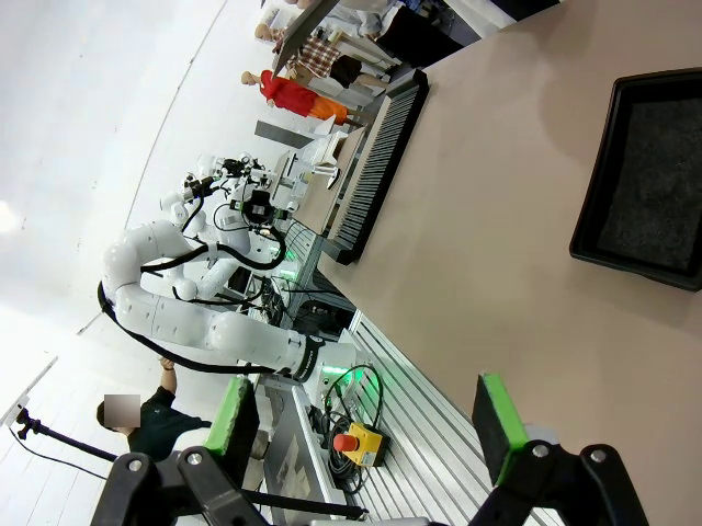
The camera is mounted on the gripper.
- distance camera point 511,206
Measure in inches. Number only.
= 17.9
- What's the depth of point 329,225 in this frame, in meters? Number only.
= 2.024
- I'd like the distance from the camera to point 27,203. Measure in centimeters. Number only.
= 412.8
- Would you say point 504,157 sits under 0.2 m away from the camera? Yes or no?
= no
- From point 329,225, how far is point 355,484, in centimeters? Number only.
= 140.8
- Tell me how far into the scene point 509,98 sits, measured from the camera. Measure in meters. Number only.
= 0.524
